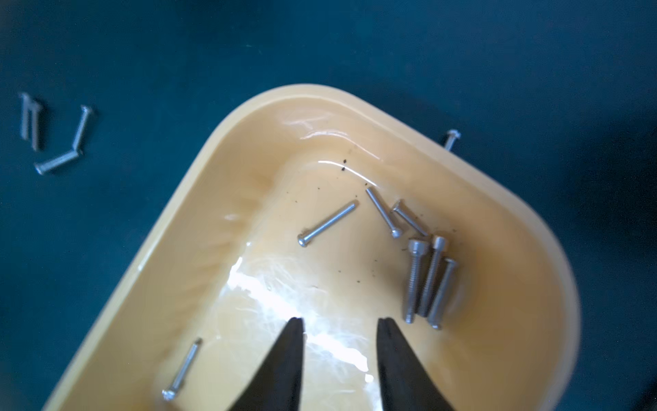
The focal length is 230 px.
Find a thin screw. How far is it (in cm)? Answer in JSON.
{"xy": [304, 237], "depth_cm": 16.0}
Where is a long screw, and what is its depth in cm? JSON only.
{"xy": [434, 319], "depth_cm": 14.5}
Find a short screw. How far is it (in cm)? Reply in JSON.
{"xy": [418, 246], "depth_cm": 14.5}
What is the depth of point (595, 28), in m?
0.154
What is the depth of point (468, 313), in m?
0.139
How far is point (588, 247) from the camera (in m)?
0.144
